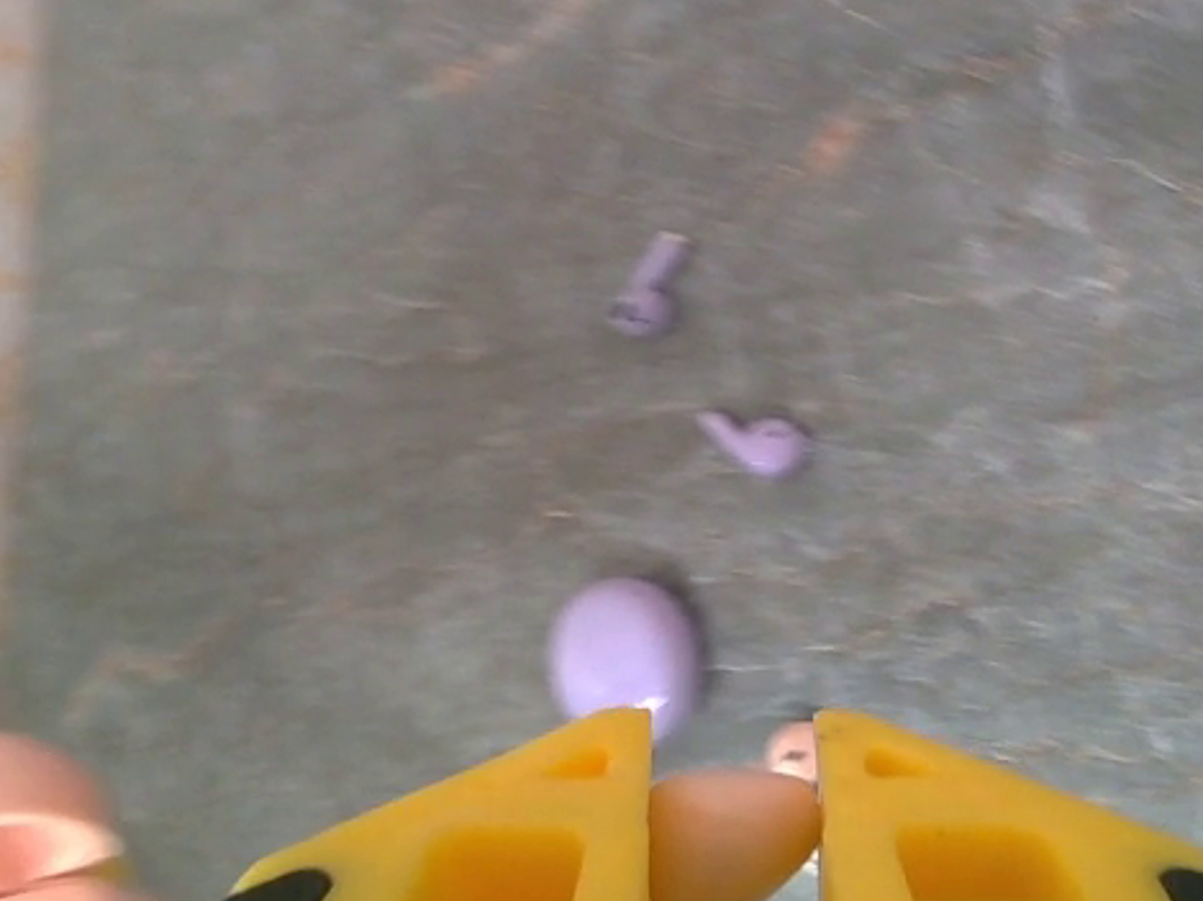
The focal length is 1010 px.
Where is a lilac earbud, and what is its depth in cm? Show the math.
Location: (650, 286)
Endpoints: (629, 336), (685, 238)
Span in the image = √((685 - 629)² + (336 - 238)²) = 113 px
Actual span ≈ 3.4 cm
Distance = focal length · actual span / span in the image = 1010 · 3.4 / 113 = 30.4 cm
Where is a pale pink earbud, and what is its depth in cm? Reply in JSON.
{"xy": [727, 848], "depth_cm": 8.8}
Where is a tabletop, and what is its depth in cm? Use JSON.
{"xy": [1142, 160], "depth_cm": 22.8}
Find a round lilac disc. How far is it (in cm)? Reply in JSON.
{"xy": [624, 648], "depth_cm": 28.7}
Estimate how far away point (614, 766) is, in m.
0.079
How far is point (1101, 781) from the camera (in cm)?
22.9
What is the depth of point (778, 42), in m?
0.285
